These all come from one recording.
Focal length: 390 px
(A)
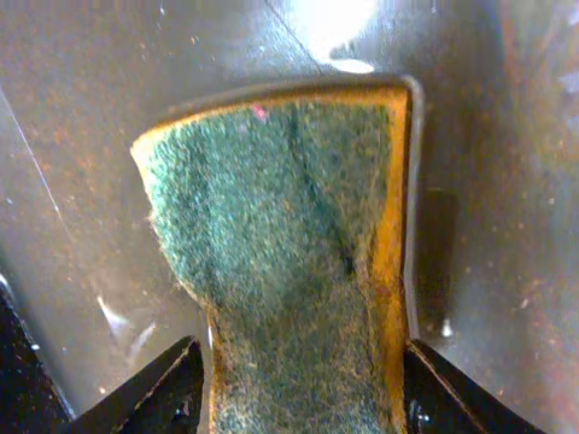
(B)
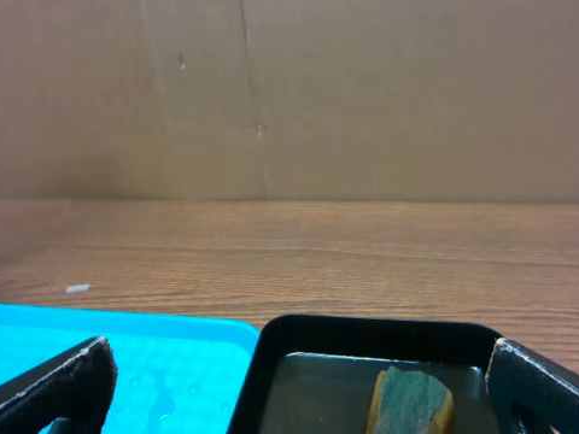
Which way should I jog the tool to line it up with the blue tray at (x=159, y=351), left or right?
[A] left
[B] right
A
